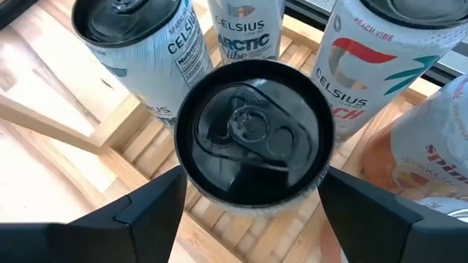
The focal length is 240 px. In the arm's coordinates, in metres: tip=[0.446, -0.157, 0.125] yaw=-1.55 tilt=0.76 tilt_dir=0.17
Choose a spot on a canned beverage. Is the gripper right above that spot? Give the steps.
Canned beverage: at (251, 131)
Going straight down, the gripper lands at: (254, 173)
Gap right in the image ≈ 0.001 m
Gap up in the image ≈ 0.008 m
Image right, in the arm's axes = (cos(yaw), sin(yaw)) = (cos(-1.55), sin(-1.55)) = (0.021, -1.000)
Image up, in the arm's axes = (-sin(yaw), cos(yaw)) = (1.000, 0.021)
Move = gap right × image right + gap up × image up = 0.001 × (0.021, -1.000) + 0.008 × (1.000, 0.021) = (0.008, -0.001) m
Target = tip + move = (0.446, -0.157) + (0.008, -0.001) = (0.454, -0.158) m
Length of the move = √(0.008² + (-0.001)²) = 0.008 m
Lined up (within 0.02 m)? 0.008 < 0.02, so yes
